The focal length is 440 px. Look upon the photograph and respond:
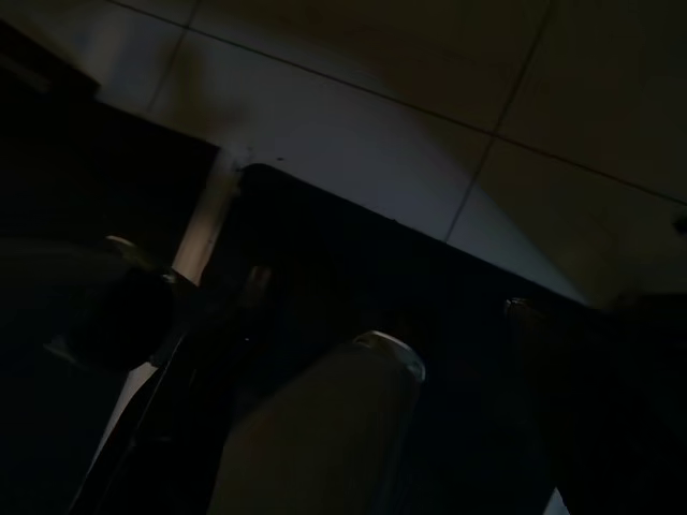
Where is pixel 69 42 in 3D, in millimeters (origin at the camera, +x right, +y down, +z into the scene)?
(-563, -431, 883)

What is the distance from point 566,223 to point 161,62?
77.7 cm

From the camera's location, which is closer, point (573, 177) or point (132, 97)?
point (573, 177)

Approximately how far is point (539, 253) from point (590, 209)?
9.9 cm

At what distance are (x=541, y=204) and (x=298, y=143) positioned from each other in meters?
0.400

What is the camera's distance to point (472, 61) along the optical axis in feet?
2.295

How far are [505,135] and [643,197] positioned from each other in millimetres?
216

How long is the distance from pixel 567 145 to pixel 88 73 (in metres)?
0.900

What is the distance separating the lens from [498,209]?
0.661m

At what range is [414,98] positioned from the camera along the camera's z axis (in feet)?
2.332

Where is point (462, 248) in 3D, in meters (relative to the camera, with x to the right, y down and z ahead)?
(0.181, -0.006, 0.662)

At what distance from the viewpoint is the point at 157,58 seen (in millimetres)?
832

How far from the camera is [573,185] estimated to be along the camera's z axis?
64.5 cm

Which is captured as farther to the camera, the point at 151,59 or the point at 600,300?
the point at 151,59

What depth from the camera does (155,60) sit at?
2.732 feet

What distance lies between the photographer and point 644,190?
62.4 centimetres

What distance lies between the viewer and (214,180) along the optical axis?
2.478 feet

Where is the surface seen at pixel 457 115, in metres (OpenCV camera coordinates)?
(0.184, -0.220, 0.693)

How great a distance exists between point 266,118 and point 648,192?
610mm

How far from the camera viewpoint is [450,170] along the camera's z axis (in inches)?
26.90

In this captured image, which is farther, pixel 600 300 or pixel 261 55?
pixel 261 55
